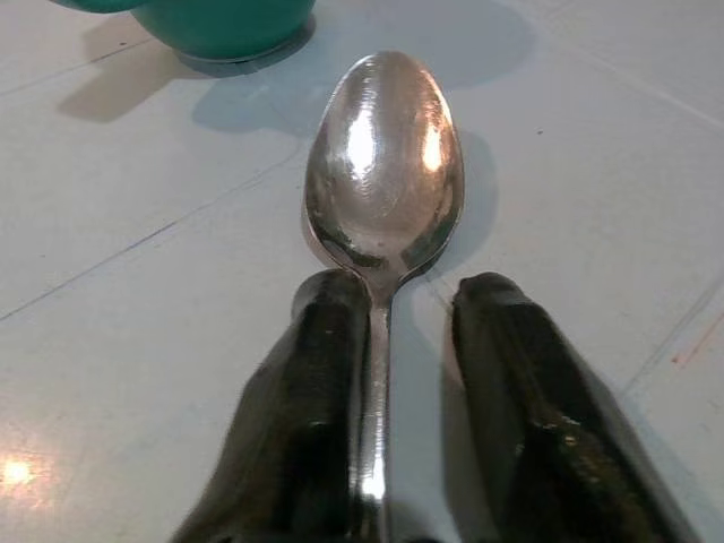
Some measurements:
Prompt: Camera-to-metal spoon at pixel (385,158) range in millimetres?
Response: 115 millimetres

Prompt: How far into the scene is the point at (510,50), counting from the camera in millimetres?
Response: 176 millimetres

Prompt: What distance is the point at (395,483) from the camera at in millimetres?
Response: 82 millimetres

